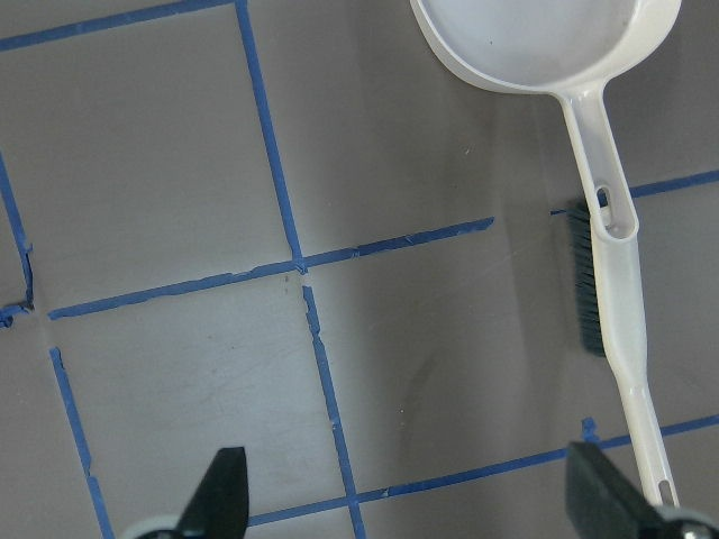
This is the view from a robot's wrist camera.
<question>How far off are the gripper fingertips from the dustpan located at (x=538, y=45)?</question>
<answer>I estimate 425 millimeters.</answer>
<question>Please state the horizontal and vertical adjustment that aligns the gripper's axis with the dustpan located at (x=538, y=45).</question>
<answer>It's 142 millimeters to the right and 223 millimeters up.</answer>
